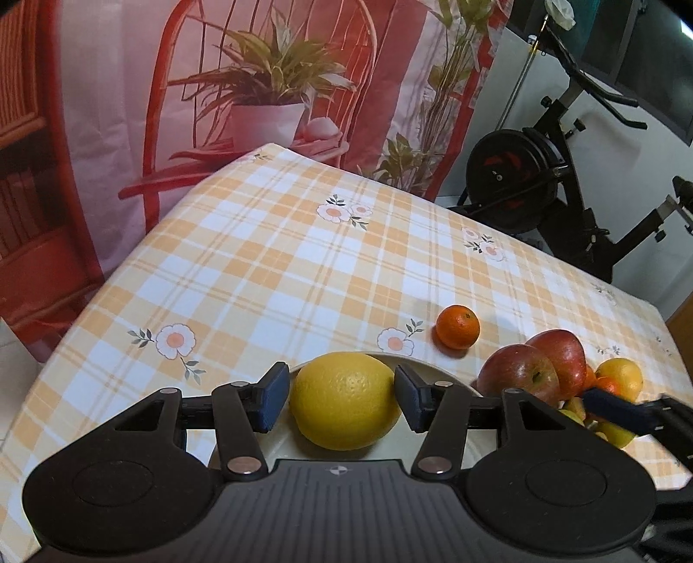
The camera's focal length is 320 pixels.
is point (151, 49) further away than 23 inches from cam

No.

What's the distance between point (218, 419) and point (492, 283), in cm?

33.9 centimeters.

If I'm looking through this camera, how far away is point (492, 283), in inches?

13.5 inches.

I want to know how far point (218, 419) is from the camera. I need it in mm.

79 millimeters.

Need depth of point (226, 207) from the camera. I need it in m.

0.326 meters.

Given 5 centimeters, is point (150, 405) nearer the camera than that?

No.

